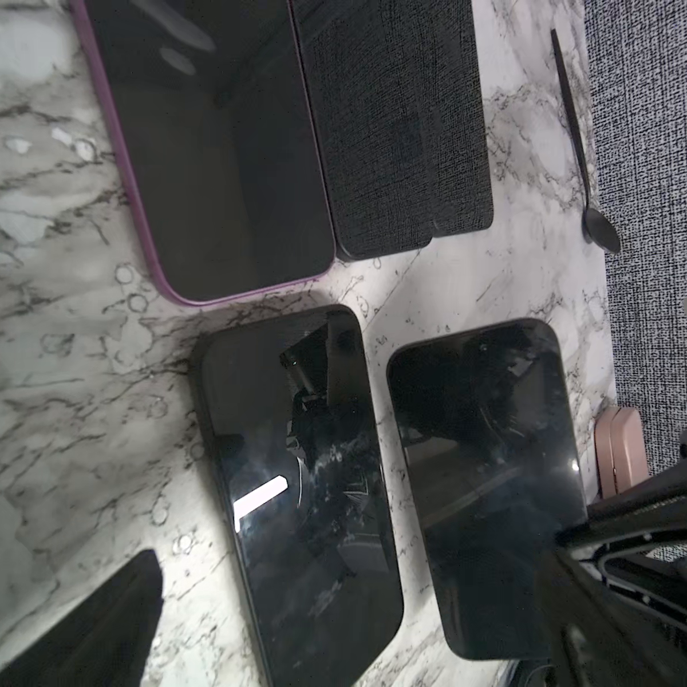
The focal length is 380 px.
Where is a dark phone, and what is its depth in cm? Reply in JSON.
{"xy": [478, 392], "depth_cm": 16.1}
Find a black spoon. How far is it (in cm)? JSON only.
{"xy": [600, 230], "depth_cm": 39.9}
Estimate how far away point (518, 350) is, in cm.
15.6
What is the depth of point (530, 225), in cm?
30.8
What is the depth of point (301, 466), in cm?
14.3
